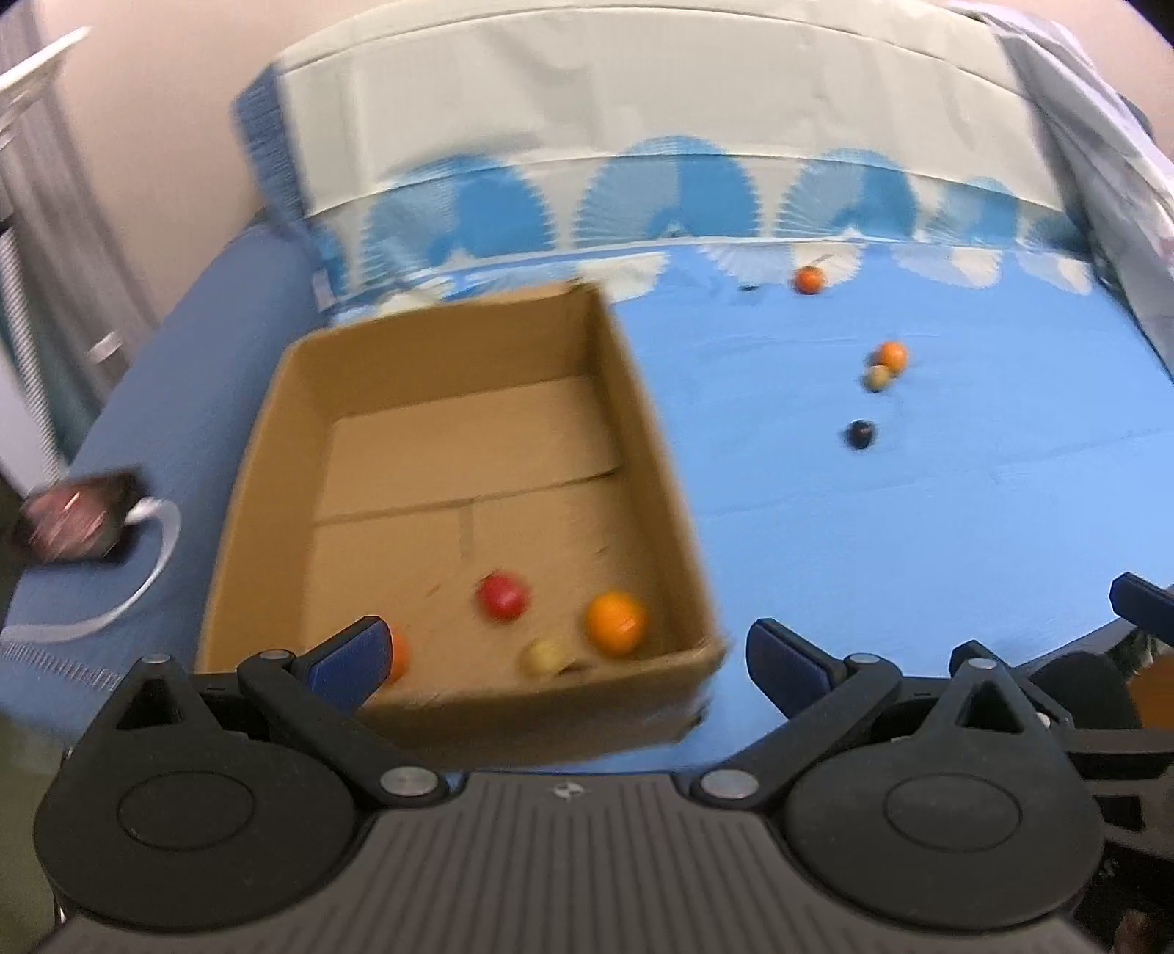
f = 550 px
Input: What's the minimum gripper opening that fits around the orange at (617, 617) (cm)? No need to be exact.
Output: 4 cm
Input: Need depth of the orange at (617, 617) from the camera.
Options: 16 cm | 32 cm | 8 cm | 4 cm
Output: 32 cm
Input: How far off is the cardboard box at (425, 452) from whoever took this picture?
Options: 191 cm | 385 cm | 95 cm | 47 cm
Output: 47 cm
